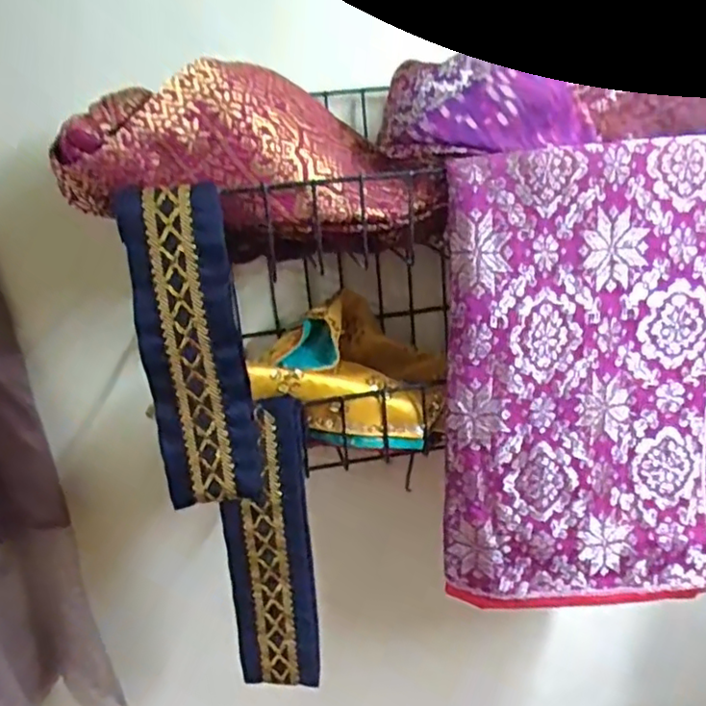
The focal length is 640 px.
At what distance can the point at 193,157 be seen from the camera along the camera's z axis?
1.125 ft

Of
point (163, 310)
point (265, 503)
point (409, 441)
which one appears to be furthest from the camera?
point (409, 441)

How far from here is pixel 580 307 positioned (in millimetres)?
386

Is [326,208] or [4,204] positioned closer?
[326,208]

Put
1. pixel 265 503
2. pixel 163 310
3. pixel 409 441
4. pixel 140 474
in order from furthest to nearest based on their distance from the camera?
pixel 140 474, pixel 409 441, pixel 265 503, pixel 163 310

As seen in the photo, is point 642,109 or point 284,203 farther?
point 642,109

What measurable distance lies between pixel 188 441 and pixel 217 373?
0.041 metres

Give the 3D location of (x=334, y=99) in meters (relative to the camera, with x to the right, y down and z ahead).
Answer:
(-0.013, -0.172, 0.436)

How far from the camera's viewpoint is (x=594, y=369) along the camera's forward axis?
39.7 cm

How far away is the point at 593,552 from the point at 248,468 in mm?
238

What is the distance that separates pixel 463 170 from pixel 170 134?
6.19 inches

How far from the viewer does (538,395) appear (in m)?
0.393

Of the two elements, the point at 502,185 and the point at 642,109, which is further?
the point at 642,109

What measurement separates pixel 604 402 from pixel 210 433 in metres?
0.243

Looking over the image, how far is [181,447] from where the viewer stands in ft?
1.134

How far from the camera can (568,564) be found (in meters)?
0.427

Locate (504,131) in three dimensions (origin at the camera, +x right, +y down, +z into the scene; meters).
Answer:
(0.087, -0.128, 0.369)

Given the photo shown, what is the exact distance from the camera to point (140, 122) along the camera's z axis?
0.324 m

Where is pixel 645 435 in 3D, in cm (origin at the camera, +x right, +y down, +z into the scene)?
(19.0, 5.3, 41.6)

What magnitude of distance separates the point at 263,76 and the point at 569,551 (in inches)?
13.94

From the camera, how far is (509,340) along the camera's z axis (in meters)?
0.381

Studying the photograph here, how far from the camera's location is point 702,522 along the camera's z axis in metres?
0.425

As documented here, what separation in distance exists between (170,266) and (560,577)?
0.319 metres
